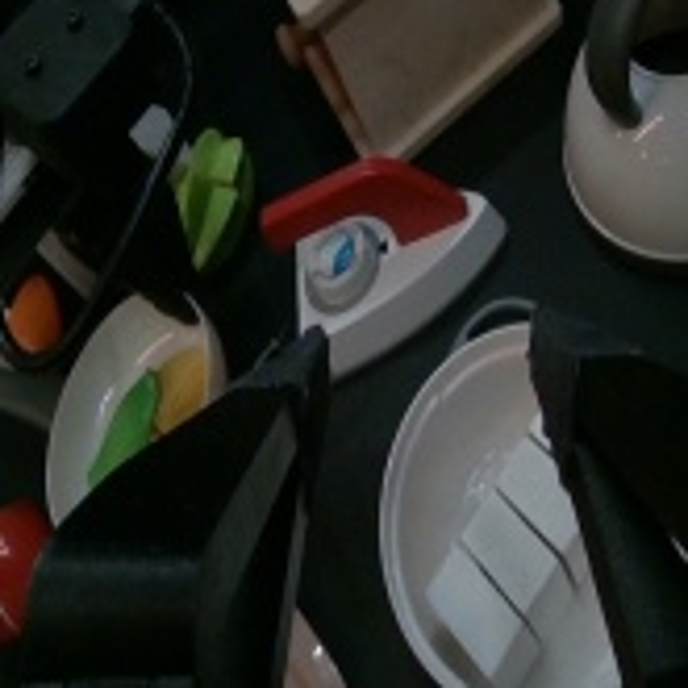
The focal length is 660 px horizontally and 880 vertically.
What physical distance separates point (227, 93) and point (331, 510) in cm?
31.3

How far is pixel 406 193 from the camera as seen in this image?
0.368 metres

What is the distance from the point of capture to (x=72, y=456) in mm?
438

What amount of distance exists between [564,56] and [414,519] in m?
0.265

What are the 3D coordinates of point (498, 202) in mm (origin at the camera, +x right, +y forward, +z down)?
(98, 407, -68)

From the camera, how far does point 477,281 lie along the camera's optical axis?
0.388m

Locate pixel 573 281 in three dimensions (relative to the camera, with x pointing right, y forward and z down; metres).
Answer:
(0.131, 0.364, -0.027)

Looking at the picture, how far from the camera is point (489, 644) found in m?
0.274

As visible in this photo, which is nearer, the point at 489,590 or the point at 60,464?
the point at 489,590

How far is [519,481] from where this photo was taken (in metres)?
0.295

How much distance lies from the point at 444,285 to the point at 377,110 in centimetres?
10.5

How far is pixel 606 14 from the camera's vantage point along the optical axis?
0.280 m

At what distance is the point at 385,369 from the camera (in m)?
0.396

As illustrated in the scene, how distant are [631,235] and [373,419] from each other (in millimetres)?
164

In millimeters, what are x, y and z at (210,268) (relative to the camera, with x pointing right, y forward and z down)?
(-94, 475, -41)

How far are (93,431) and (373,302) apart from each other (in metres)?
0.200

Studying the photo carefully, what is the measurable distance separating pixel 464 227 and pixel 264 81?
0.250 meters

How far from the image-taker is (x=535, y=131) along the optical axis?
0.415 m

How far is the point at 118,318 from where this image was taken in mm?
453

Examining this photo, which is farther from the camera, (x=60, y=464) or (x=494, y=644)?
(x=60, y=464)
